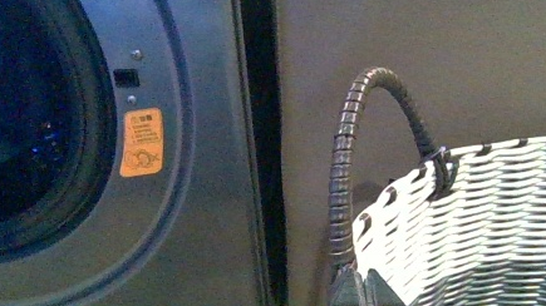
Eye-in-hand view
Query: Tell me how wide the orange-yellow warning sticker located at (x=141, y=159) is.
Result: About 3.2cm
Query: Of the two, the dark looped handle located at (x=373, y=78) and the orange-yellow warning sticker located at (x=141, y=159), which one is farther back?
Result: The orange-yellow warning sticker
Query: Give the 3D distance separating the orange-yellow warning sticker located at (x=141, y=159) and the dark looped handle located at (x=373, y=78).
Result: About 24.0cm
